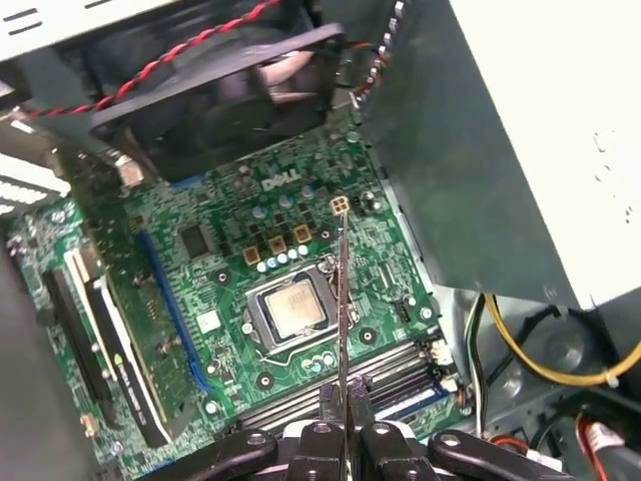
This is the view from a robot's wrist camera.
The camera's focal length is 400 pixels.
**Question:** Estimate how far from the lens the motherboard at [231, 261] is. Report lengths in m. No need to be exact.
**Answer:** I'd say 0.27 m.

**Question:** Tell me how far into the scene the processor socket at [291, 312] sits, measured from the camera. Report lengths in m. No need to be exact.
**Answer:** The depth is 0.26 m.

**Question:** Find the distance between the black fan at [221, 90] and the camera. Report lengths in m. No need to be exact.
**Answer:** I'd say 0.15 m.

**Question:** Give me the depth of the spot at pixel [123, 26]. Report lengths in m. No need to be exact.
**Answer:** The depth is 0.12 m.

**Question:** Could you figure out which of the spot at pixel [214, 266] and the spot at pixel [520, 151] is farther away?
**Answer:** That's the spot at pixel [214, 266].

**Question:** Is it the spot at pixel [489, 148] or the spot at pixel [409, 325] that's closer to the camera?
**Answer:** It's the spot at pixel [489, 148].

